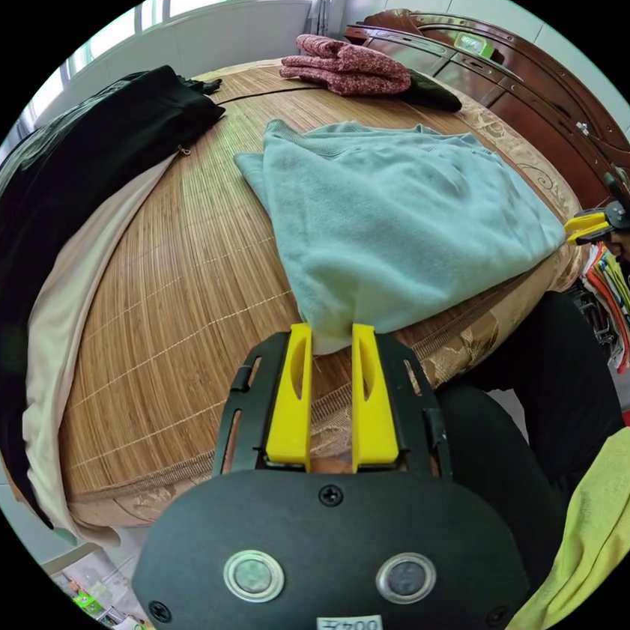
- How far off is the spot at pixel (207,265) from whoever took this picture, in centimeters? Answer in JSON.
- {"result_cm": 23.0}
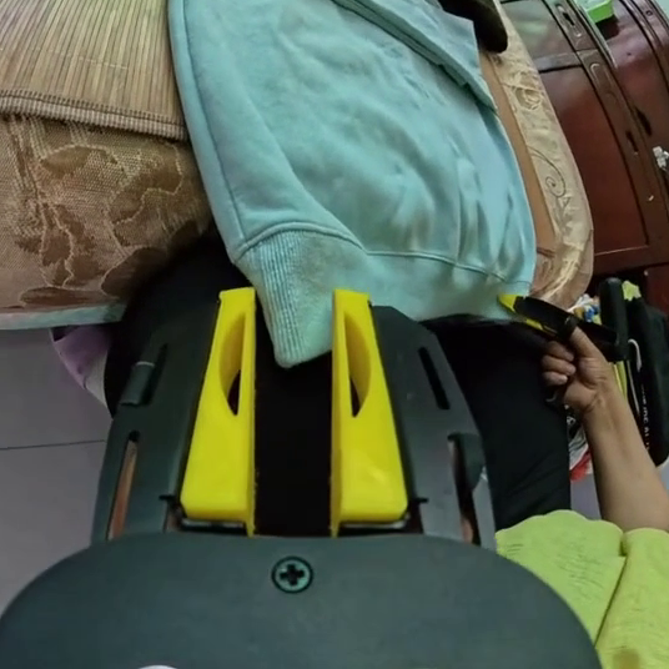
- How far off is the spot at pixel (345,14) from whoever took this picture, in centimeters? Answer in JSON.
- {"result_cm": 34.4}
